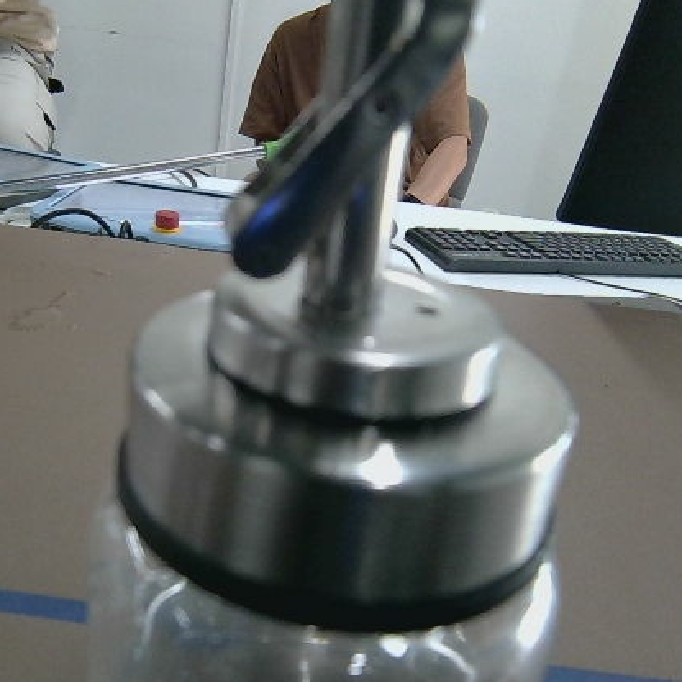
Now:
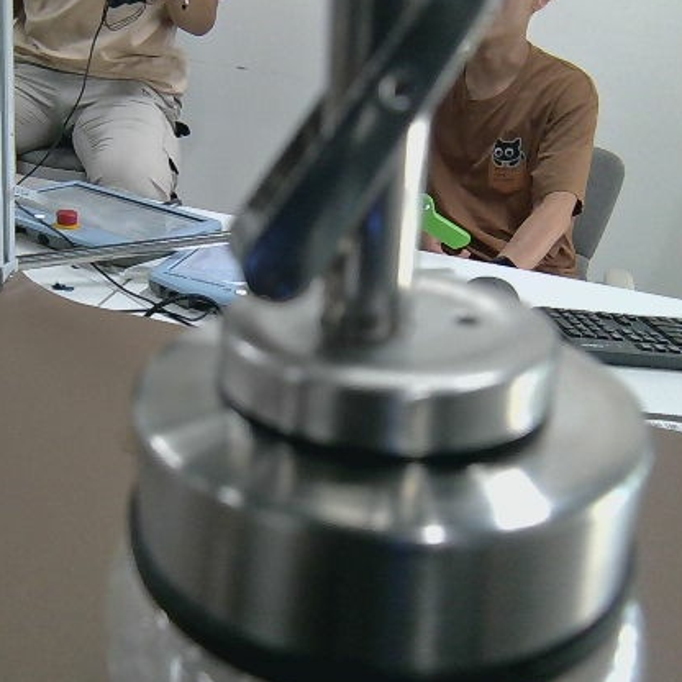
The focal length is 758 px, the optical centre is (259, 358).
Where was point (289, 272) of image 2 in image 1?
moved
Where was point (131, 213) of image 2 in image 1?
[7, 160]
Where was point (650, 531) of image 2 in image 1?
hidden
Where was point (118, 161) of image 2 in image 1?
out of view
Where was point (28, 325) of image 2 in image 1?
out of view
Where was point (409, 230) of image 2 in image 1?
moved
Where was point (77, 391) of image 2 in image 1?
out of view
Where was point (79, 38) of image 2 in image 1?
out of view
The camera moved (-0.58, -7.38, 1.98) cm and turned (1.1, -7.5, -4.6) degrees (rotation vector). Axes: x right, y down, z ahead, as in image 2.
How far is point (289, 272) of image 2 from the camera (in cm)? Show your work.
Same point in image 1: it moved, so can't triangulate
Depth ≈ 15.3 cm
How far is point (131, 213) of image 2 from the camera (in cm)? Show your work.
Same point in image 1: (7, 160)
Lens distortion: small
With the camera's turn undone = (7, 160) rotated by (-1.1, 7.5, 4.6) degrees = (129, 167)
Parallax in y = 167 - 213 = -46 px
Pixels from centre = 167 - 358 = -191 px
Depth = (focal length · move down - pixels from centre · move ahead) / parallax = (758 · (-7.38) - (-191) · 1.98) / (-46) = (-5594.04 - (-378.18)) / (-46) = -5215.86 / (-46) = 113.4 cm
